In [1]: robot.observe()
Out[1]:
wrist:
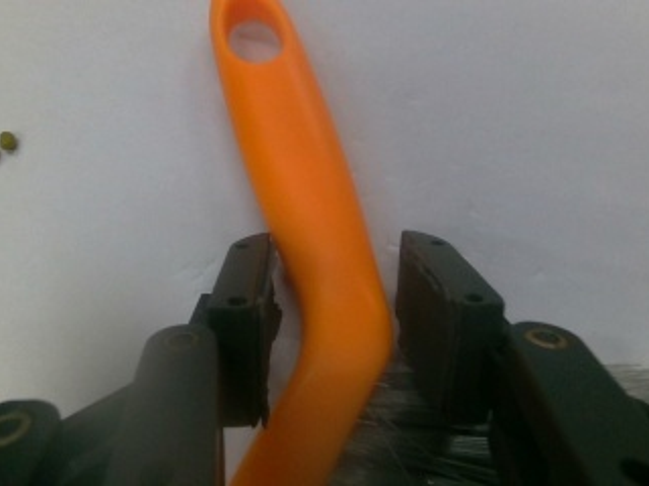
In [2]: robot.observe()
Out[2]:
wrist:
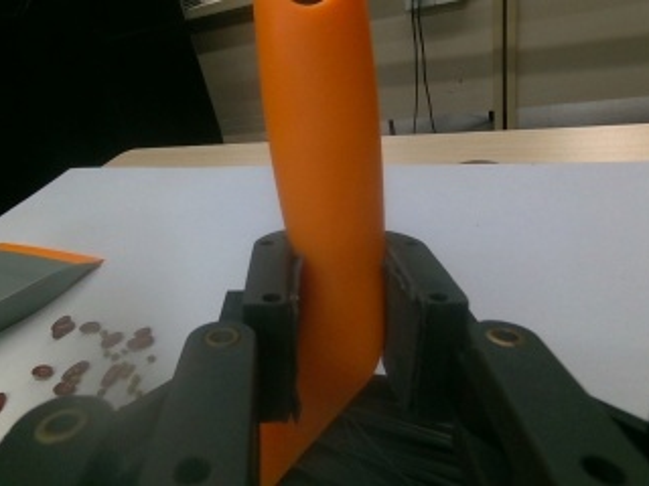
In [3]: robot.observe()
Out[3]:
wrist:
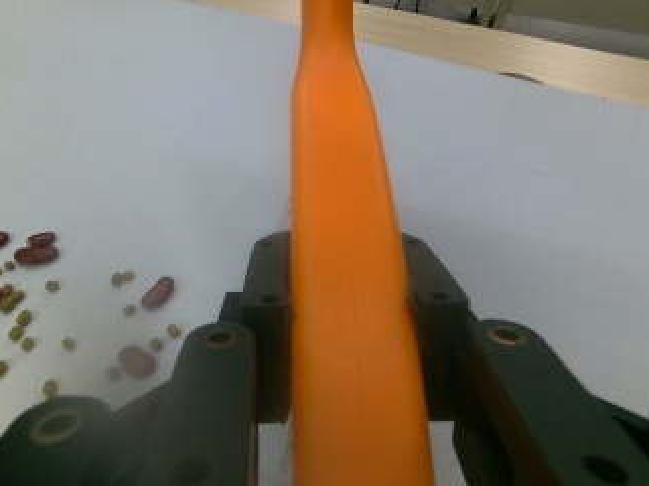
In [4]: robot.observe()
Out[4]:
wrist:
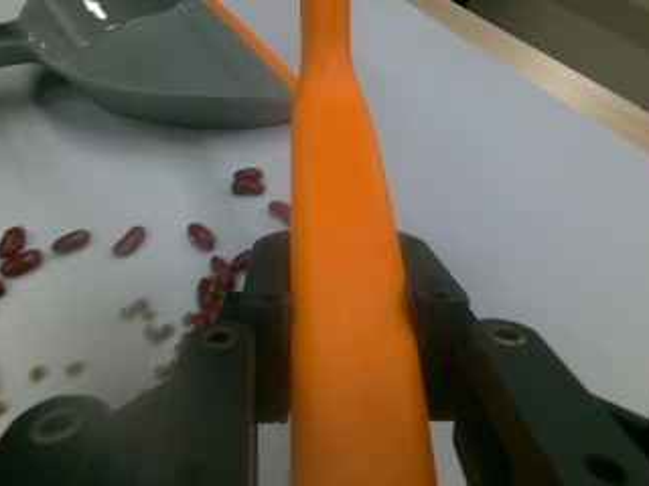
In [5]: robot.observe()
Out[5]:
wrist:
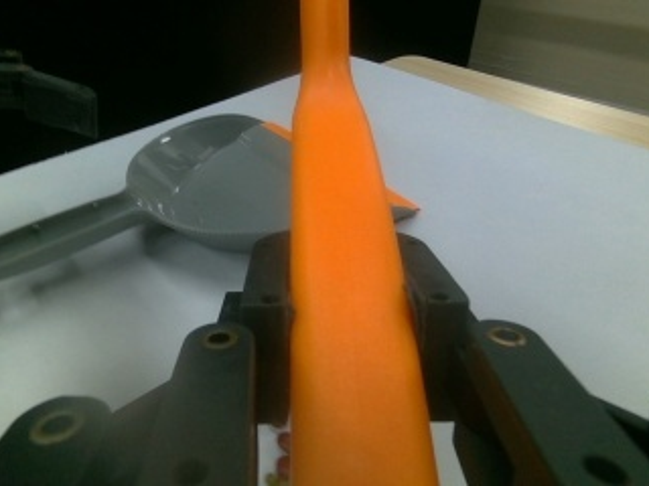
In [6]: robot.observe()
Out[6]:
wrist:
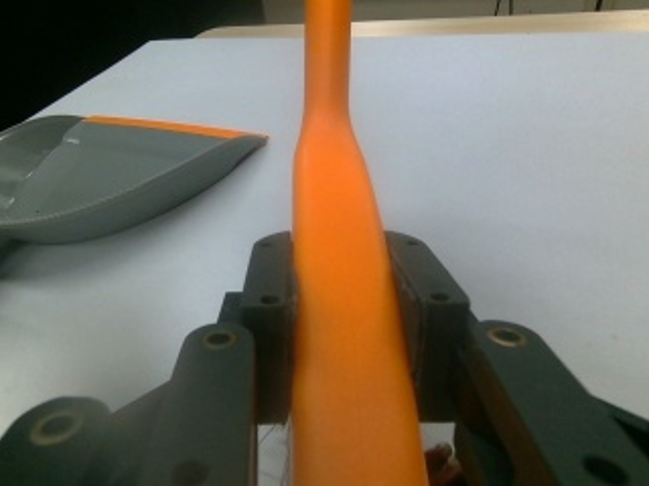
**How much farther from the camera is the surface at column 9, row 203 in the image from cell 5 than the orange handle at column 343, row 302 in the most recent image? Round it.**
24 cm

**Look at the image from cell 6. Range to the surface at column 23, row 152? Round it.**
30 cm

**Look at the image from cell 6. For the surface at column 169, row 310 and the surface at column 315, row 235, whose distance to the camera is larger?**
the surface at column 169, row 310

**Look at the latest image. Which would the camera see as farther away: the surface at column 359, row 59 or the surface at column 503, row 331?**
the surface at column 359, row 59

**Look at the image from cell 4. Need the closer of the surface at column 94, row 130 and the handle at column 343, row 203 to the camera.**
the handle at column 343, row 203

